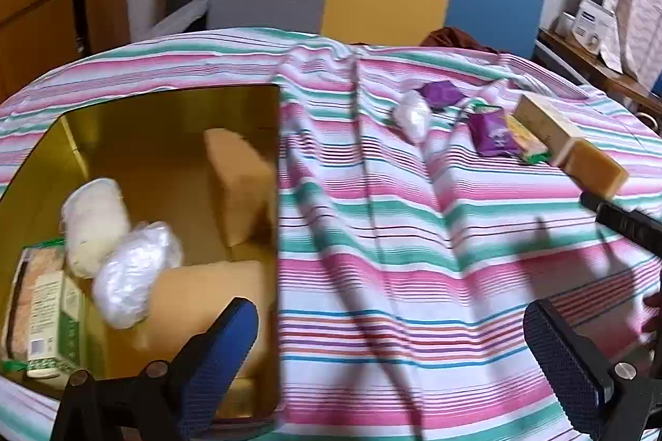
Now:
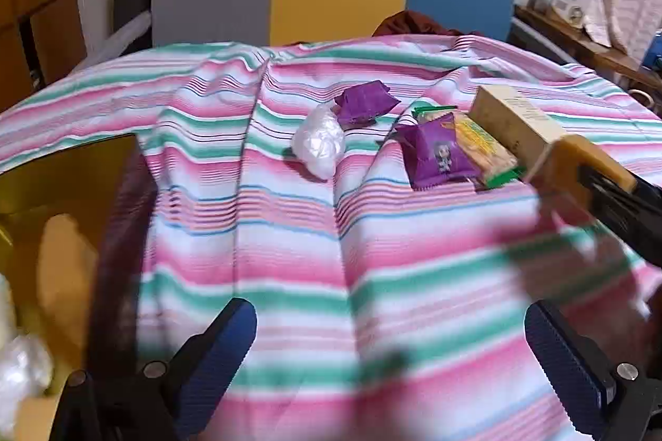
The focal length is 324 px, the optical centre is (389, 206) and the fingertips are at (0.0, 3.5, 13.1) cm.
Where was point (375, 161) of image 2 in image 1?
[452, 134]
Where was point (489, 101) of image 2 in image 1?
[529, 106]
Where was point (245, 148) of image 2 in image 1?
[358, 112]
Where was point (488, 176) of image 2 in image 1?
[527, 155]
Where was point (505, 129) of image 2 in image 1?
[539, 126]
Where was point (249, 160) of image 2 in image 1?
[364, 120]
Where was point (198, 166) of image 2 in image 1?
[315, 121]
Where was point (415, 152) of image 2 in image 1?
[479, 133]
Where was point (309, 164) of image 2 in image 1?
[407, 130]
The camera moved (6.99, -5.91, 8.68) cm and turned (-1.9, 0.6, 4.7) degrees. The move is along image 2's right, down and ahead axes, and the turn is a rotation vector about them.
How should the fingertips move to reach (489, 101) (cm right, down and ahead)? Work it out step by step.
Same point in image 1: (529, 106)
Lens distortion: too large to triangulate
Depth by eye ~ 29.9 cm
Right of the camera ~ 9.9 cm
Down from the camera ~ -10.4 cm
Offset = (right, down, depth) - fingertips = (9.9, -10.4, 29.9) - (0.0, 3.5, 13.1) = (9.9, -13.9, 16.8) cm
Is that point where the fingertips would close? no
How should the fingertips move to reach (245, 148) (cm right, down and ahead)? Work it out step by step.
Same point in image 1: (358, 112)
Lens distortion: too large to triangulate
Depth by eye ~ 23.1 cm
Right of the camera ~ -11.1 cm
Down from the camera ~ -4.5 cm
Offset = (right, down, depth) - fingertips = (-11.1, -4.5, 23.1) - (0.0, 3.5, 13.1) = (-11.1, -8.0, 10.0) cm
Is that point where the fingertips would close? no
